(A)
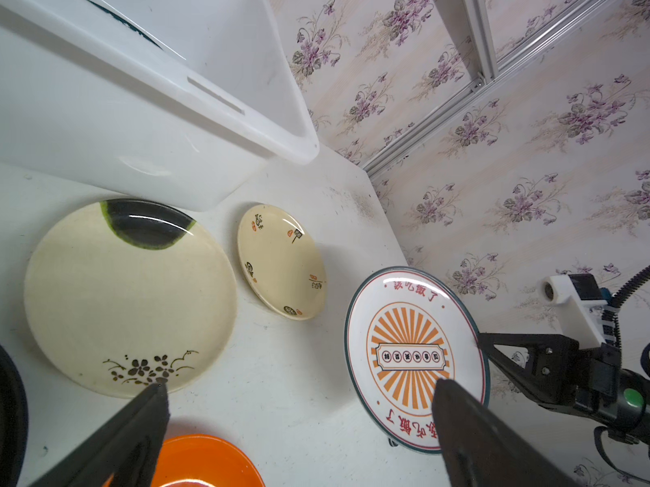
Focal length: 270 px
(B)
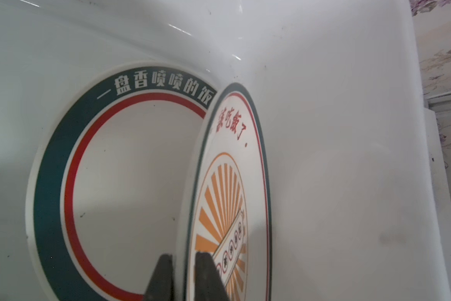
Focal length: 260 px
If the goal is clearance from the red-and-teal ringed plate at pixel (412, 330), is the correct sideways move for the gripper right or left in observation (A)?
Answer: left
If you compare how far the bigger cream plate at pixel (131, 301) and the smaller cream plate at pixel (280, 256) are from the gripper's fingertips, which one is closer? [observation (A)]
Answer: bigger cream plate
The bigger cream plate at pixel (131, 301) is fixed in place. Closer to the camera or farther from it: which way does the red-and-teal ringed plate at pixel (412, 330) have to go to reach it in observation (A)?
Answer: closer
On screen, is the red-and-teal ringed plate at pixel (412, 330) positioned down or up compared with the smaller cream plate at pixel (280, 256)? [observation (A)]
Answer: down
